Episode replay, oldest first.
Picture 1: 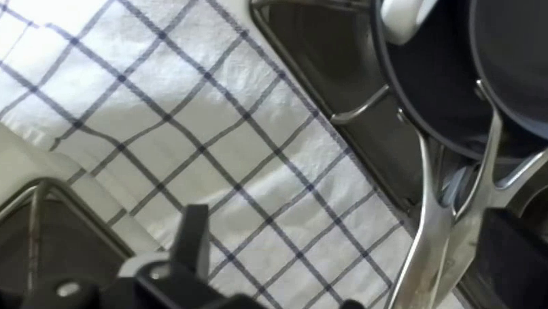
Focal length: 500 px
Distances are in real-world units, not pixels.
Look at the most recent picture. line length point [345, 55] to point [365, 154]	7.5 centimetres
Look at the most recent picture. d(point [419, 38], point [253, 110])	11.6 centimetres
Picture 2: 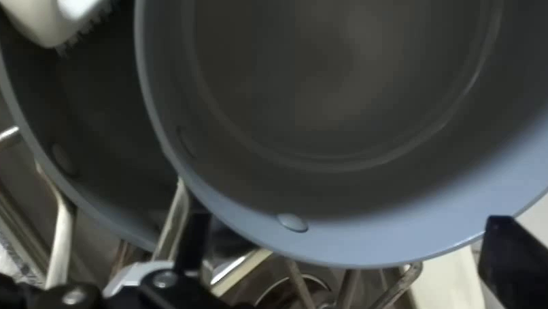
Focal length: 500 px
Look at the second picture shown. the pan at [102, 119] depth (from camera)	20.3 centimetres
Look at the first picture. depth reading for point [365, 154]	38.4 centimetres
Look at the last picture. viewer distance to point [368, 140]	25.7 centimetres
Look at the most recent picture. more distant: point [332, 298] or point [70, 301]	Point [332, 298]
